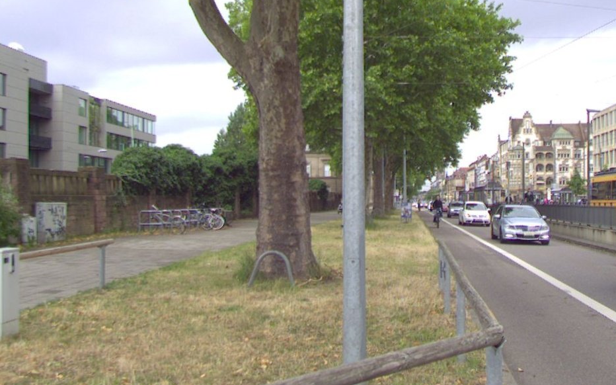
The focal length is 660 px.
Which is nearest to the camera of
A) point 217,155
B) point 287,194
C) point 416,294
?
point 416,294

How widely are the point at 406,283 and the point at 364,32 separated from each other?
6701 mm

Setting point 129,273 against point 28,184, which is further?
point 28,184

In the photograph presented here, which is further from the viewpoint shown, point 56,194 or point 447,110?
point 447,110

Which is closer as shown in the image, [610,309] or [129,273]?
[610,309]

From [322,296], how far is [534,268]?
6964mm

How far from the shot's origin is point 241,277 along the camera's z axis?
1073cm

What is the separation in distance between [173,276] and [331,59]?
1859 centimetres

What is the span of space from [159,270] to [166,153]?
63.3 feet

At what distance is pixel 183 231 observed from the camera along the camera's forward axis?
86.7 feet

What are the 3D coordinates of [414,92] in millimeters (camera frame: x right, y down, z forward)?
(4914, -4446, 29979)

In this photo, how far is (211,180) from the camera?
37050mm

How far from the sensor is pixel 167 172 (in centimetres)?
3019

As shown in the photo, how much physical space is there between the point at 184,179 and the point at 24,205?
41.7ft

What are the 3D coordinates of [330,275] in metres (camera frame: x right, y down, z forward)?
(0.40, 1.38, 11.33)

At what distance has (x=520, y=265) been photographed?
49.5 ft

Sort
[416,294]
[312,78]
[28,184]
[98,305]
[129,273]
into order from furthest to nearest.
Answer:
[312,78]
[28,184]
[129,273]
[416,294]
[98,305]

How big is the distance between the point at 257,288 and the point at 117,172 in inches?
687

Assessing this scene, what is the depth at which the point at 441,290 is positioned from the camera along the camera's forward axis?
976 centimetres

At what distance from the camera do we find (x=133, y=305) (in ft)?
29.2

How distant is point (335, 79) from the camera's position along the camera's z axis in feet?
95.7

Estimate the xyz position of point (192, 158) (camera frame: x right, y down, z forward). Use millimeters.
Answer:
(-5571, -1597, 32436)

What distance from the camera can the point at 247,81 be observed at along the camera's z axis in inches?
425
